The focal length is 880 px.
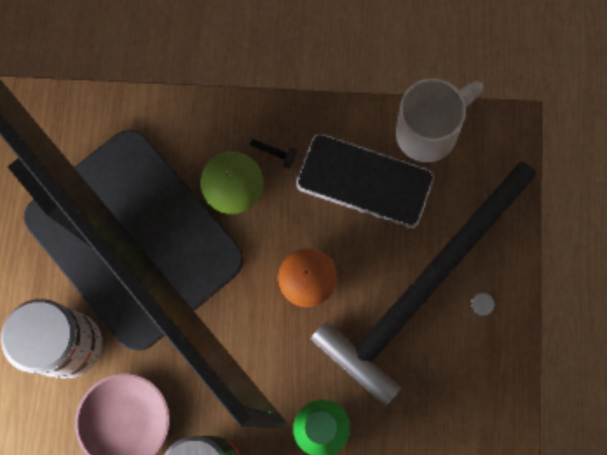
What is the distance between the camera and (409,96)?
98.4cm

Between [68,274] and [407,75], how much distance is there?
3.293 ft

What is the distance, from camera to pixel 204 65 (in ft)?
6.022

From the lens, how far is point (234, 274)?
3.274 ft

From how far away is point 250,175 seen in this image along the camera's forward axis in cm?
97.3

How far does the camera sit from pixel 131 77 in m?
1.837

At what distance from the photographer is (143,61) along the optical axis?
184.3 cm

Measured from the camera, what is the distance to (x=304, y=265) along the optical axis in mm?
946

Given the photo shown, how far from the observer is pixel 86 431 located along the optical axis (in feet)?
3.155

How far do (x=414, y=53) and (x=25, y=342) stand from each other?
1.161 meters

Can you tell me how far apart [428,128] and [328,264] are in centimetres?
21.1

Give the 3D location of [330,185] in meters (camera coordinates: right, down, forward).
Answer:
(0.031, -0.048, 1.017)

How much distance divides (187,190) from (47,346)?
0.241 meters

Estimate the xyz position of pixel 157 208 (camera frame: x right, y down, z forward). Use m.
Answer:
(-0.166, -0.022, 1.018)

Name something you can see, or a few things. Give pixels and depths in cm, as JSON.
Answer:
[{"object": "bottle", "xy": [321, 427], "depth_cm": 81.9}, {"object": "can", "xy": [51, 339], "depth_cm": 88.9}, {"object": "hammer", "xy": [417, 293], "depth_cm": 96.7}]
